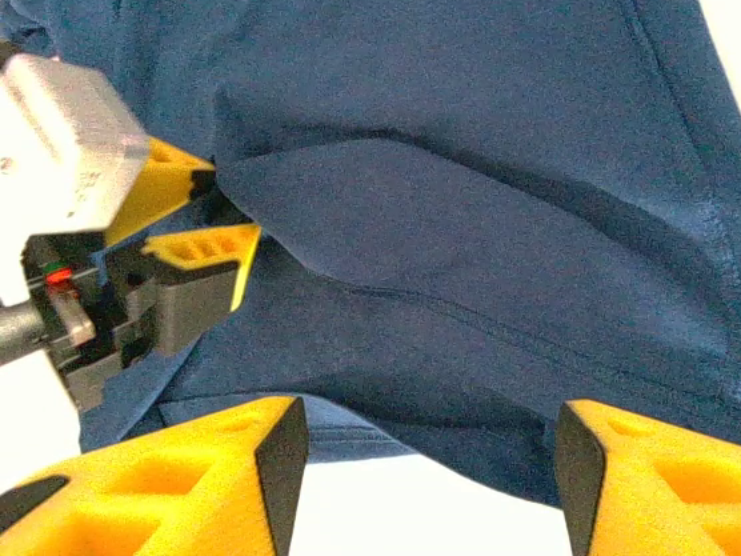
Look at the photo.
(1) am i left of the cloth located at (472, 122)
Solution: Yes.
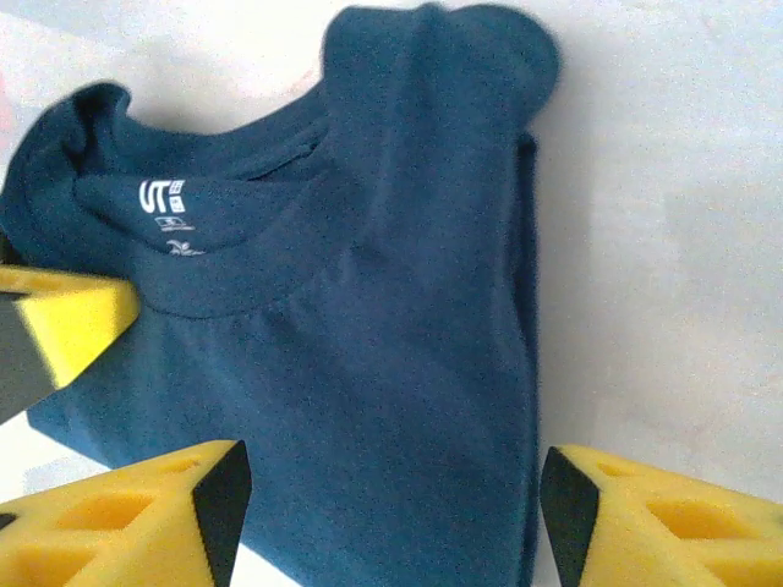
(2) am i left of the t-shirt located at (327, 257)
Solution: No.
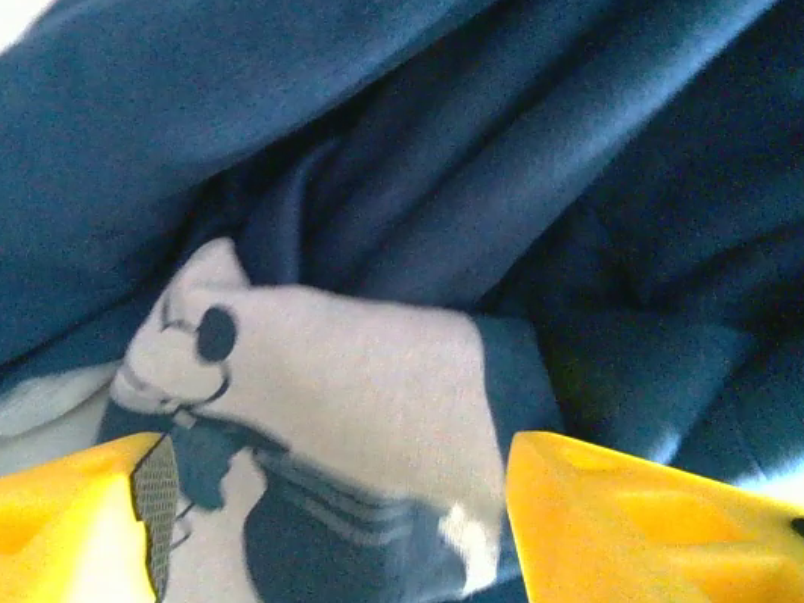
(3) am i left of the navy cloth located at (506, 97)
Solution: Yes.
